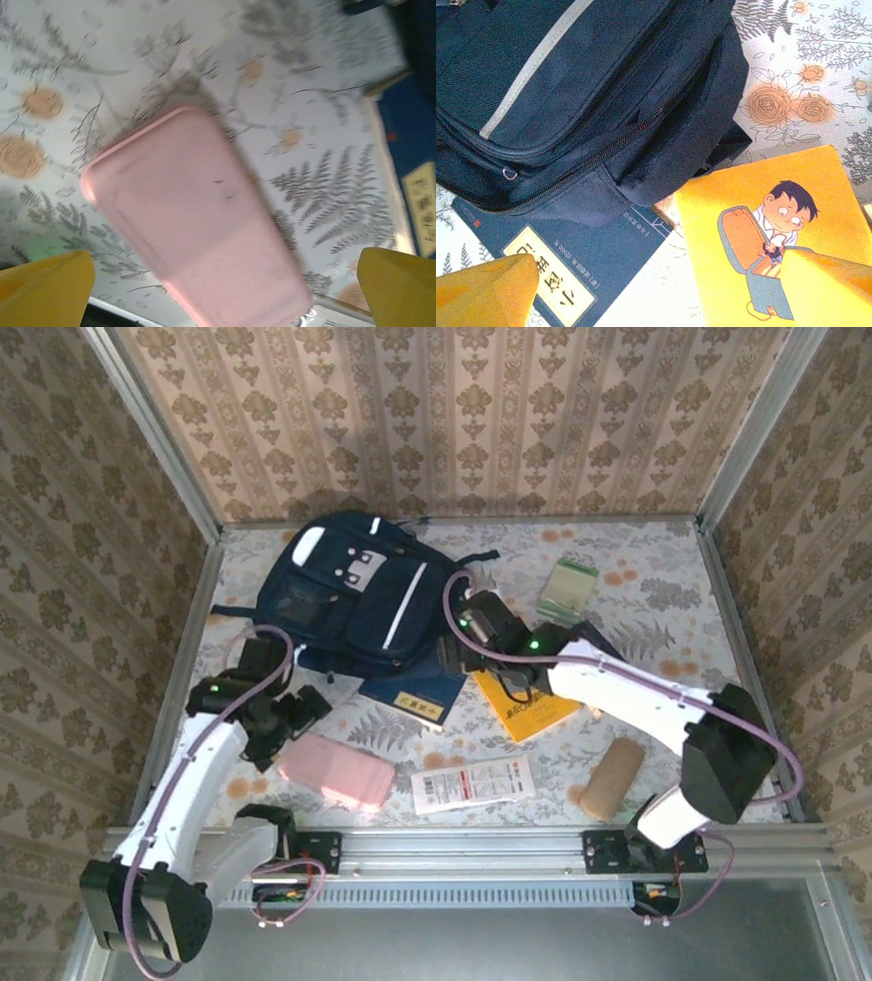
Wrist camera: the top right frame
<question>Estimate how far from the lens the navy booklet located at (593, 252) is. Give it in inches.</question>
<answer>9.2 inches.</answer>
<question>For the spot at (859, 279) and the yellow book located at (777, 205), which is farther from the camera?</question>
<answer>The yellow book located at (777, 205).</answer>
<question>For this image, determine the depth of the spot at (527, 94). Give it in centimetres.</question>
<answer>20.8 centimetres.</answer>
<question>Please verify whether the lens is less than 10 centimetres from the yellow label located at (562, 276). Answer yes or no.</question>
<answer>No.</answer>
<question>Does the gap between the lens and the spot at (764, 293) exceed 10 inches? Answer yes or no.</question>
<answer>No.</answer>
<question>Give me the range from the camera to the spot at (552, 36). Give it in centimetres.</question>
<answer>21.0 centimetres.</answer>
